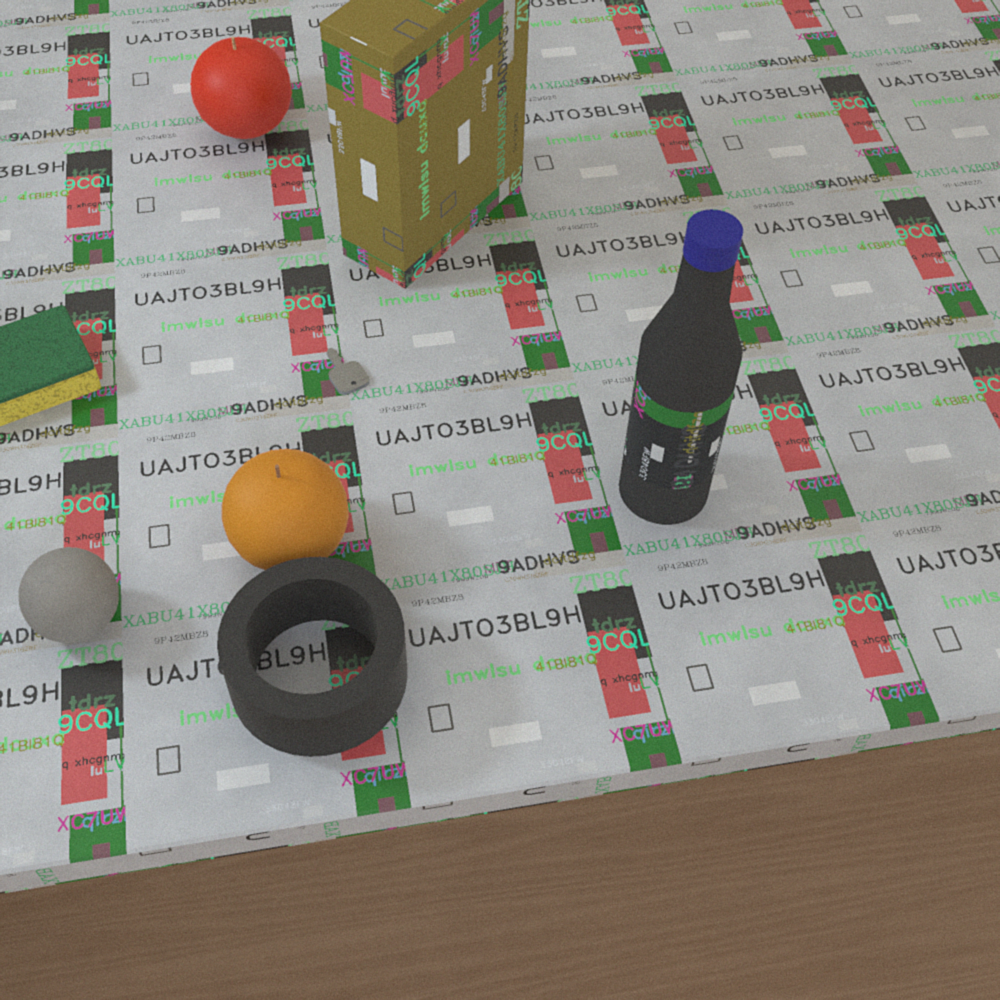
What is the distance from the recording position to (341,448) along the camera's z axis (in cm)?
91.0

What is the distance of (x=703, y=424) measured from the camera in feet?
2.612

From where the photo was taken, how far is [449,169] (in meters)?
0.963

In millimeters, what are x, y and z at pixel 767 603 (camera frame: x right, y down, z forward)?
(168, 65, 844)

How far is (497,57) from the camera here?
3.086 ft

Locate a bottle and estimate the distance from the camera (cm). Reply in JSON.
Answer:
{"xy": [685, 380], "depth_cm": 76.5}

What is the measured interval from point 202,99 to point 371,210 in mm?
200

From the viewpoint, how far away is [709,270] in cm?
71.3

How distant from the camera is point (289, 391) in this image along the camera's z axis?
0.939 m

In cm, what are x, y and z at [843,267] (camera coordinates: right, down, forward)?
(26.2, -17.7, 102.2)

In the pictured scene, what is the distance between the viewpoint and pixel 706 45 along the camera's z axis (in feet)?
3.877

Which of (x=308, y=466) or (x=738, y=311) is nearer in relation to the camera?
(x=308, y=466)

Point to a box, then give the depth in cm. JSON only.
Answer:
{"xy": [423, 123], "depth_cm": 90.3}

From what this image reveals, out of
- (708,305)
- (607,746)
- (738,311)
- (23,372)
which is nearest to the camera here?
(708,305)

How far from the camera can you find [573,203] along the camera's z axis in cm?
105.8

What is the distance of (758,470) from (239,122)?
0.493m

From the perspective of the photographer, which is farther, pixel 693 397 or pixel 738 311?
pixel 738 311

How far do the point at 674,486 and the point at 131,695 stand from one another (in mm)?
355

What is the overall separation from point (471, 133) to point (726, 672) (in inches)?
16.83
